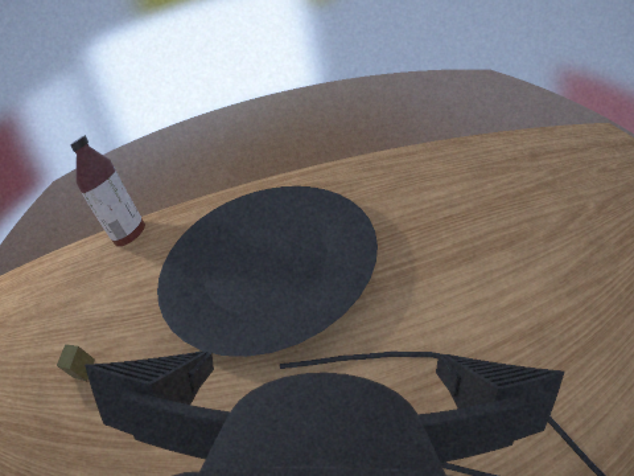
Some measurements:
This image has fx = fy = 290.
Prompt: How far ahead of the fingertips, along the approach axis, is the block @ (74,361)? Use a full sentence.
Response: Depth-wise, along the approach, the block @ (74,361) lies in front of the fingers by 9 centimeters.

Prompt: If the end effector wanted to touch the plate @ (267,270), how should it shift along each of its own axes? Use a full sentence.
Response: For the tool tip to get to the plate @ (267,270), move it 7 centimeters left, 1 centimeter up and 20 centimeters forward.

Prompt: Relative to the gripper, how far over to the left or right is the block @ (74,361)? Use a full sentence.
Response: For the fingers to line up with the block @ (74,361), the hand should shift 28 centimeters left.

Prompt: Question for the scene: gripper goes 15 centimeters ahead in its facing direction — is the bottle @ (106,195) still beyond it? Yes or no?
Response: Yes.

